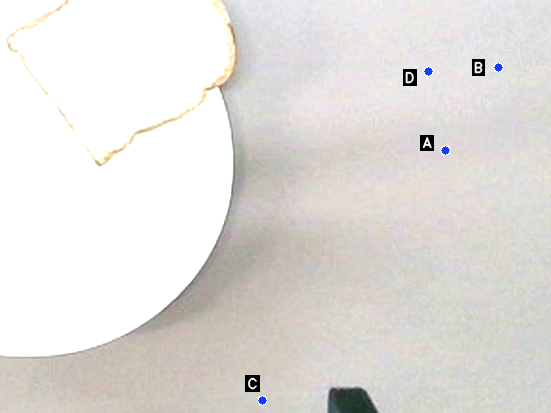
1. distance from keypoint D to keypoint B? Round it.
Roughly 5 cm.
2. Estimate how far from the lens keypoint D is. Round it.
57 cm or so.
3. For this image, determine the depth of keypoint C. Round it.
63 cm from the camera.
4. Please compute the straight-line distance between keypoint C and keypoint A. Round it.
Approximately 25 cm.
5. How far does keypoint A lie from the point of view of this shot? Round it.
Depth: 59 cm.
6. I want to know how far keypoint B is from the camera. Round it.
It's about 58 cm away.
